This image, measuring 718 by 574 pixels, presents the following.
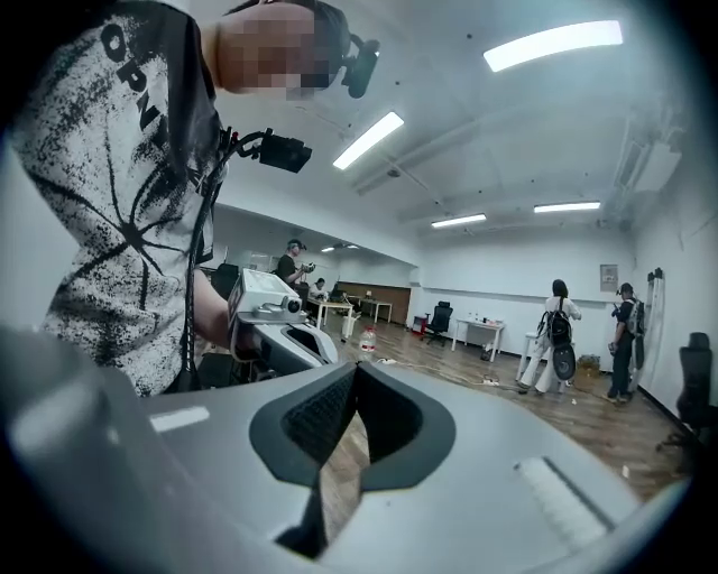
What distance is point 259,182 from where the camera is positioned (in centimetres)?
272.5

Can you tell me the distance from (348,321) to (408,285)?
2.943 meters

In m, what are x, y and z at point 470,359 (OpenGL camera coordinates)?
(2.579, -1.818, -3.301)

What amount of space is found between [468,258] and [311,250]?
5262mm

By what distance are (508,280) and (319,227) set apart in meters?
4.794

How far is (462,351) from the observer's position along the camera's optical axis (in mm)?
3889

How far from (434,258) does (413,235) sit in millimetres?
1068

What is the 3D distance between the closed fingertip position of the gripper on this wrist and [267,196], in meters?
3.703

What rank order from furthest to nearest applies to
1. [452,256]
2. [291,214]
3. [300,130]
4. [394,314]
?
[394,314] → [452,256] → [291,214] → [300,130]

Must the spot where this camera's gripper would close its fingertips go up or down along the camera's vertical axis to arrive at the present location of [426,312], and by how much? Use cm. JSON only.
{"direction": "down", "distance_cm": 95.6}

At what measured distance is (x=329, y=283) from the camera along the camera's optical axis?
657.3cm

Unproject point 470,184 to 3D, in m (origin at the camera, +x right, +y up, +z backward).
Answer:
(2.207, 1.933, -2.725)

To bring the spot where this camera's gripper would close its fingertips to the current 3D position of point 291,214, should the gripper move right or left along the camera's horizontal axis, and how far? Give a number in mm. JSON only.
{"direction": "left", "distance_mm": 1398}

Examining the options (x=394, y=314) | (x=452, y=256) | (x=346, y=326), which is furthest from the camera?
(x=394, y=314)

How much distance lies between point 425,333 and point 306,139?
564.4 centimetres

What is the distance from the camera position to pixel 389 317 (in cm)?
639.9

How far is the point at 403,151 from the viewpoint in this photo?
243.9 cm

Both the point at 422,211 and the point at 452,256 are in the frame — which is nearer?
the point at 422,211

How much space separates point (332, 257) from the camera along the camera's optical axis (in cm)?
659.4

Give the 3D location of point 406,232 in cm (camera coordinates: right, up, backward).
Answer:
(155.1, 161.4, -534.4)

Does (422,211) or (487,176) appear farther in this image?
(422,211)

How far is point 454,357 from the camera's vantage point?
3.472 m

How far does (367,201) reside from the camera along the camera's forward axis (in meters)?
4.032

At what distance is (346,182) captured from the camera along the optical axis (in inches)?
138.14

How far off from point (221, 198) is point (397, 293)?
19.377 ft

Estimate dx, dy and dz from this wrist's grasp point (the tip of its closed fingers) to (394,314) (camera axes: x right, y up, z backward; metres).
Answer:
(1.336, -1.222, -6.219)

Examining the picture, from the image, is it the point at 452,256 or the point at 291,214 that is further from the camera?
the point at 452,256
